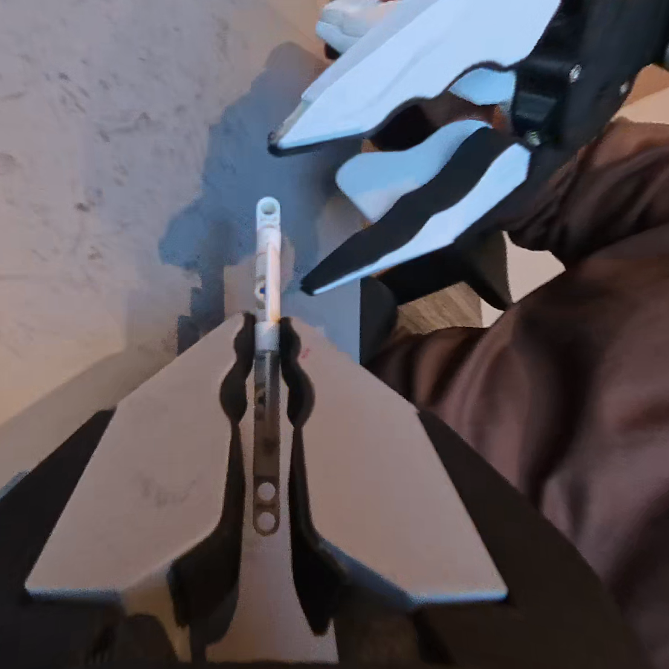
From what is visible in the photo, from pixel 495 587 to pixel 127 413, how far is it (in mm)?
68

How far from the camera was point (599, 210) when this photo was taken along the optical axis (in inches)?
16.53

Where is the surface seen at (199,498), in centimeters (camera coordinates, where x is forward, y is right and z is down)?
(7.3, -2.2, 2.6)

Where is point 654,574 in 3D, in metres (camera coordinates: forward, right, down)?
(0.261, 0.156, 0.123)

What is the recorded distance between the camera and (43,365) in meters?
0.111

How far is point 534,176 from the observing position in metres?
0.213

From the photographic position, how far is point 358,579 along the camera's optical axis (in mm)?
65

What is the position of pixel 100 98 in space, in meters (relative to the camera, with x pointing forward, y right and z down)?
(0.149, -0.075, -0.073)

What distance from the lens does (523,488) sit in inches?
11.65

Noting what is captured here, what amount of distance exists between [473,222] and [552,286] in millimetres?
205

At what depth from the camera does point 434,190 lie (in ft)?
0.621

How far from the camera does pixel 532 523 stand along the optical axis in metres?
0.076

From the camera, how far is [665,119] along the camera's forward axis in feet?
9.829

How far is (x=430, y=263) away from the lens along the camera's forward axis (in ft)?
1.635
